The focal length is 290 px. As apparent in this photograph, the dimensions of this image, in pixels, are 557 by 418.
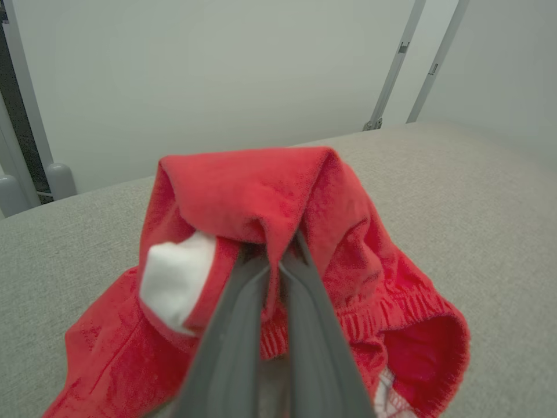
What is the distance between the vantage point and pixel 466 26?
2.721 feet

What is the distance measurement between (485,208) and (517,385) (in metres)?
0.240

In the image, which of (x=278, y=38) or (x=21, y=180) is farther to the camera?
(x=278, y=38)

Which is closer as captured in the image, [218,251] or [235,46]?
[218,251]

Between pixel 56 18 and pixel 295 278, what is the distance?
21.35 inches

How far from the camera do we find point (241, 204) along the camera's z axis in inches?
3.24

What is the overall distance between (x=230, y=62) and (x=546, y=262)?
62.9cm

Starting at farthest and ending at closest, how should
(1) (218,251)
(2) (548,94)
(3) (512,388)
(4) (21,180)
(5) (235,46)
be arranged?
(2) (548,94), (5) (235,46), (4) (21,180), (3) (512,388), (1) (218,251)

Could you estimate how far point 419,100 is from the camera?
3.365ft

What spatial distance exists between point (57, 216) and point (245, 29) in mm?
522

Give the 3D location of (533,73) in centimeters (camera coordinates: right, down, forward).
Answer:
(68.4, -36.4, 72.7)

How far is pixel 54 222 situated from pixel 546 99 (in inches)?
42.22

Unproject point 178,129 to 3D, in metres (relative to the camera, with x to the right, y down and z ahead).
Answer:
(-0.223, -0.176, 0.624)

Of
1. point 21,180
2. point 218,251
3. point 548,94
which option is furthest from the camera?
point 548,94

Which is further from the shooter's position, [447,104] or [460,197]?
[447,104]

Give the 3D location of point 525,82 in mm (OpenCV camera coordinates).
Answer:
(679, -348, 747)

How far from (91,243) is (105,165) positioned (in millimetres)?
406

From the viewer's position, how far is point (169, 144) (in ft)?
2.071

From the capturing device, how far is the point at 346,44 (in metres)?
0.802

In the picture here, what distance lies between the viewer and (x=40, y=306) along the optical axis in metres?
0.184

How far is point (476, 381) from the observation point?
0.182m

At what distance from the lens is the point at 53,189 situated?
1.693 ft

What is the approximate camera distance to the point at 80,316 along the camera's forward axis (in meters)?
0.167
